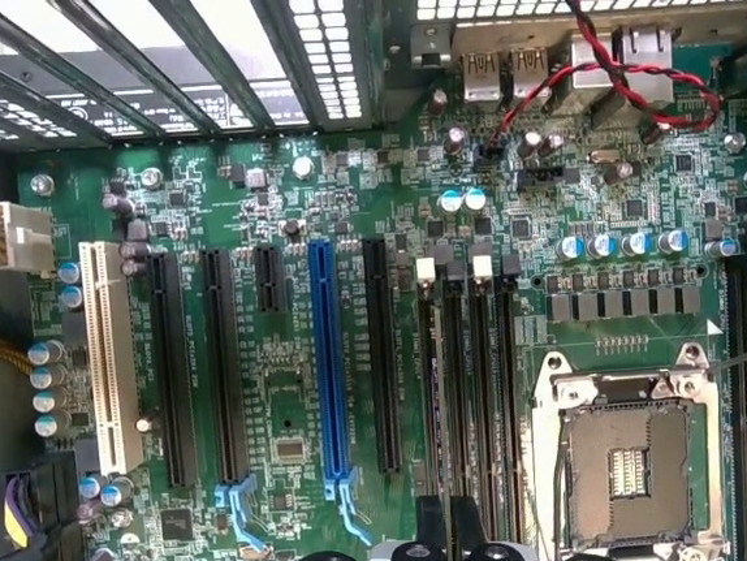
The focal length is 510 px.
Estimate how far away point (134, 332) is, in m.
0.199
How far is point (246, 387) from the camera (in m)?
0.202
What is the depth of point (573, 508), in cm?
20.6
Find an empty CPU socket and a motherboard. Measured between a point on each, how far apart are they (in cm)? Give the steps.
Empty CPU socket: at (627, 456), depth ≈ 20.6 cm
Motherboard: at (289, 430), depth ≈ 20.4 cm
Difference across the image ≈ 13.6 cm
Depth difference = 20.6 - 20.4 = 0.2 cm
Straight-line distance = √(difference across the image² + depth difference²) = √(13.6² + 0.2²) = 13.6 cm
